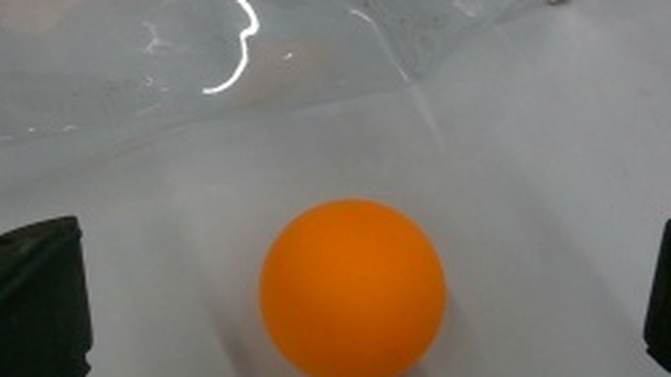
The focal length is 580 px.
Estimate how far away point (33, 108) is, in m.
0.159
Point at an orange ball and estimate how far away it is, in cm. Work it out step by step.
Location: (354, 292)
Edges: (286, 226), (419, 358)
Apparent size = √((419 - 286)² + (358 - 226)²) = 187 px
Physical size ≈ 3.8 cm
Depth = focal length × physical size / apparent size = 580 × 3.8 / 187 = 11.8 cm
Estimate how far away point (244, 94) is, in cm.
16.9
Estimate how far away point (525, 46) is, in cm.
19.1
